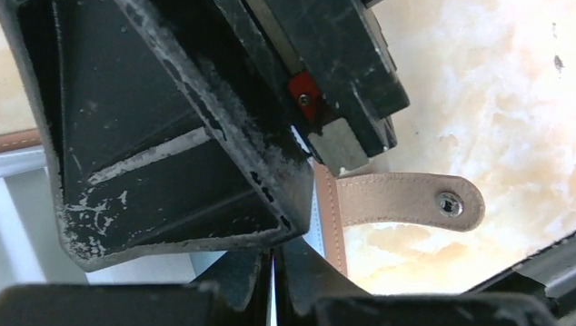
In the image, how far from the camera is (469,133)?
0.18 m

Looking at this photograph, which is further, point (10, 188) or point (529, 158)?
point (529, 158)

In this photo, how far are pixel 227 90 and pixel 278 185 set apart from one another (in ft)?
0.06

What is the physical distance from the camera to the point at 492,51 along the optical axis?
172mm

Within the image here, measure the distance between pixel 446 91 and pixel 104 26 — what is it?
0.465 ft

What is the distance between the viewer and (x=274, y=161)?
7.2cm

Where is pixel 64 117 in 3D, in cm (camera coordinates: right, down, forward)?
(-5.0, -1.0, 8.6)

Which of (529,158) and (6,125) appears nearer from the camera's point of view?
(6,125)

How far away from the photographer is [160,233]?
0.315 feet

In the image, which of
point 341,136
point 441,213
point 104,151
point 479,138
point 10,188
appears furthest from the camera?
point 479,138

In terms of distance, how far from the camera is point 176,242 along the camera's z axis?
92 millimetres

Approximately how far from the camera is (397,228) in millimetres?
177

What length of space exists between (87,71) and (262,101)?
1.45 inches

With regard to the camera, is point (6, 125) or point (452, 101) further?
point (452, 101)

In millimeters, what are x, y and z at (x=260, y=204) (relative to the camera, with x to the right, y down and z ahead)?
(-6, 9, 81)

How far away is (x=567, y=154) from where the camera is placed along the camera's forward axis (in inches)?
7.61

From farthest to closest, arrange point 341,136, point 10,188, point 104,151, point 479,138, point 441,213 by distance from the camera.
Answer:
1. point 479,138
2. point 441,213
3. point 10,188
4. point 104,151
5. point 341,136

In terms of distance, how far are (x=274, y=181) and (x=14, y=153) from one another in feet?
0.34

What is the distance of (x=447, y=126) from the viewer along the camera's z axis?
0.17m

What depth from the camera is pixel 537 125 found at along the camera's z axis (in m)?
0.18

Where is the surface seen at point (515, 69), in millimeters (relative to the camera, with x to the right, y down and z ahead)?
(100, -41, 177)

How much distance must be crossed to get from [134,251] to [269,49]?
0.07m

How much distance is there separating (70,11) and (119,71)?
14mm
